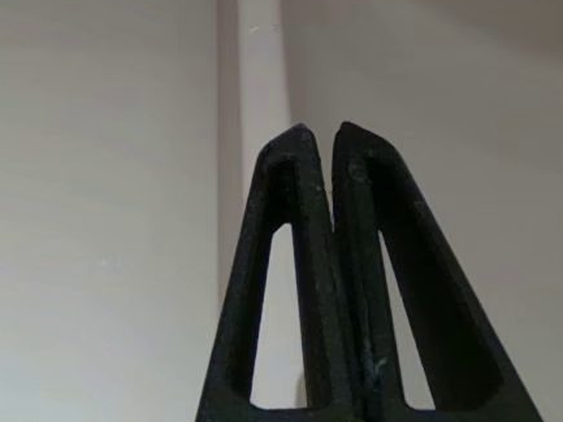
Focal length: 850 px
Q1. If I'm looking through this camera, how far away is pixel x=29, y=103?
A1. about 354 mm

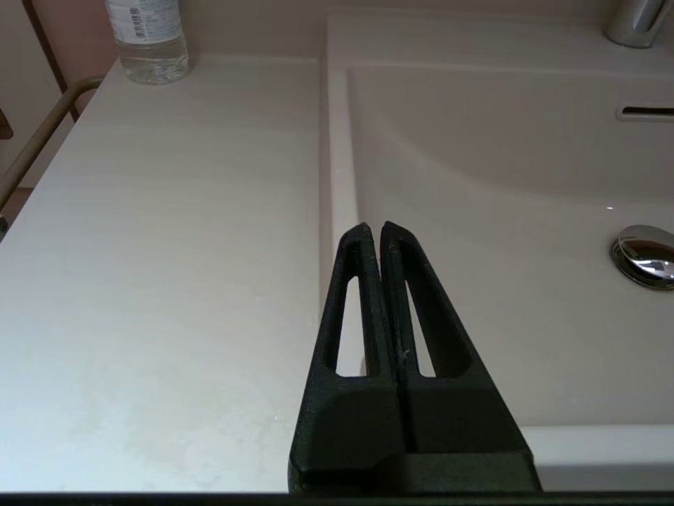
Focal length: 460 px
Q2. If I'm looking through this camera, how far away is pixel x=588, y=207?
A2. about 481 mm

